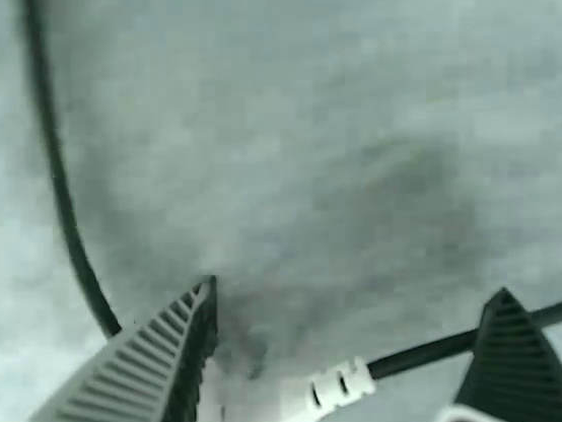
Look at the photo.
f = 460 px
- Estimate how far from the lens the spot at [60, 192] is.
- 9.7 cm
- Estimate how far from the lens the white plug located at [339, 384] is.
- 11.3 cm
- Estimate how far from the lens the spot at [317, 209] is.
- 10.7 cm
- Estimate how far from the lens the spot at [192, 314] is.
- 10.2 cm
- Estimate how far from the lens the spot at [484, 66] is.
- 9.6 cm
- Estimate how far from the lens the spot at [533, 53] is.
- 9.6 cm
